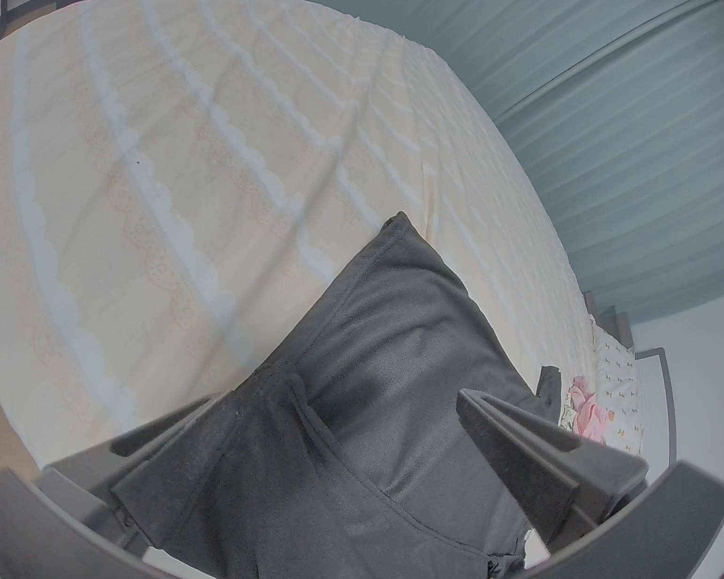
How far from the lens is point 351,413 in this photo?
0.149m

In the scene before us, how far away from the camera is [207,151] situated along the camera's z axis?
13.8 centimetres

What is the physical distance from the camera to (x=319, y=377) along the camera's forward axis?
0.476 feet

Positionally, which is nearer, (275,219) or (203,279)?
(203,279)

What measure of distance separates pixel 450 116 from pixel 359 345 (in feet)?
1.939

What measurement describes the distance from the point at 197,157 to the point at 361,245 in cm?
14.3

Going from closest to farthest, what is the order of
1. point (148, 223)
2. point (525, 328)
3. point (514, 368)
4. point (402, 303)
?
point (148, 223) → point (402, 303) → point (514, 368) → point (525, 328)

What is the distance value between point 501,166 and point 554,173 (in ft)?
2.726

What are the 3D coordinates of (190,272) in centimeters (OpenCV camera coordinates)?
(-9.6, -0.9, 11.7)

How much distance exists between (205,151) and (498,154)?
0.837 meters

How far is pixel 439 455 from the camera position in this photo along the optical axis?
18.5 cm

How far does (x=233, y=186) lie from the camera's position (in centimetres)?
14.5

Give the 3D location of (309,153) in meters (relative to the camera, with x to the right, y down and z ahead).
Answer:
(-0.045, -0.121, 0.194)

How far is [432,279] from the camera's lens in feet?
0.737

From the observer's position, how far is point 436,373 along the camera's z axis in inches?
7.98

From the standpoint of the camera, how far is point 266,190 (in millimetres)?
160

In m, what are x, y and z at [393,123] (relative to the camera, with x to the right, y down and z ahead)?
(0.048, -0.232, 0.299)

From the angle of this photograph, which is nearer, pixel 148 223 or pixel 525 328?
pixel 148 223

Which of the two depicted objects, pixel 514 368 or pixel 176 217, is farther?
pixel 514 368

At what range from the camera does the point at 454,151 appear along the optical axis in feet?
1.333

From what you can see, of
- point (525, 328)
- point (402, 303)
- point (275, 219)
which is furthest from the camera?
point (525, 328)

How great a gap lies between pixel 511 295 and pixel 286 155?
38.9cm
